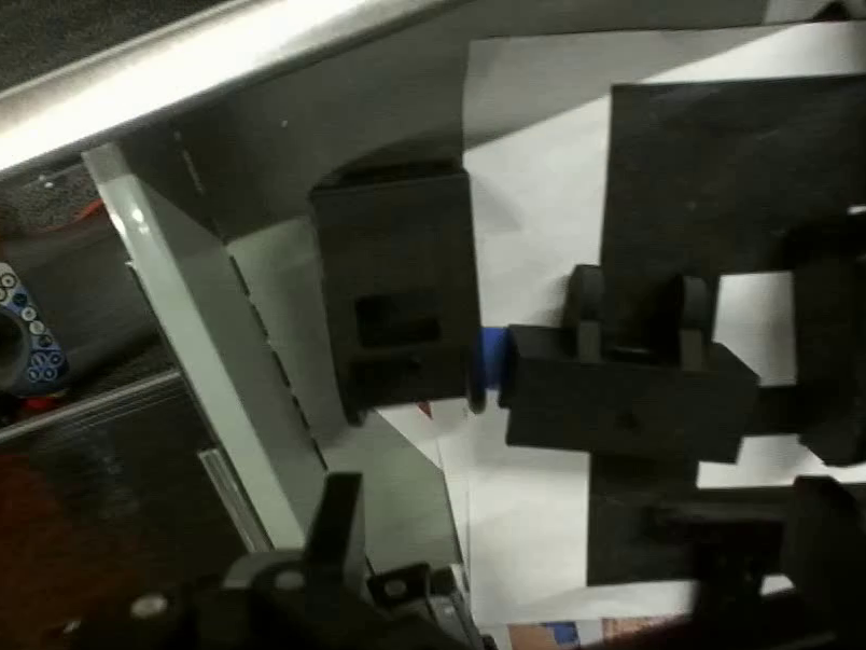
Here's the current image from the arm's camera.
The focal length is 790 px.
Based on the photo, the length of the black block at <394, 213> is estimated at 6.9 centimeters.
To fit around the black block at <394, 213>, the fingers should spread 4.3 centimeters.
